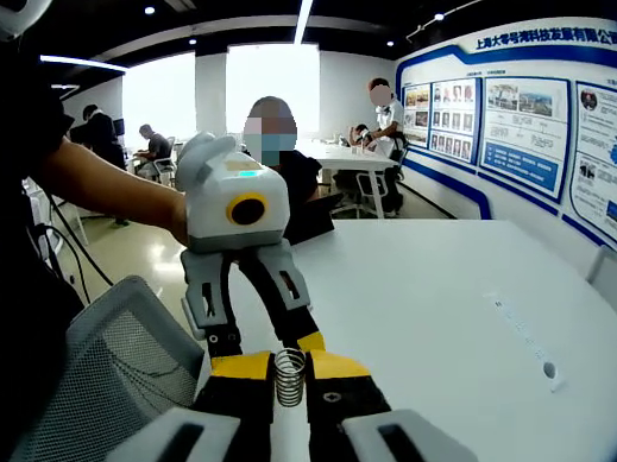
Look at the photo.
(1) How far is the spring from where the picture was taken? No need to be exact.
Solution: about 0.1 m
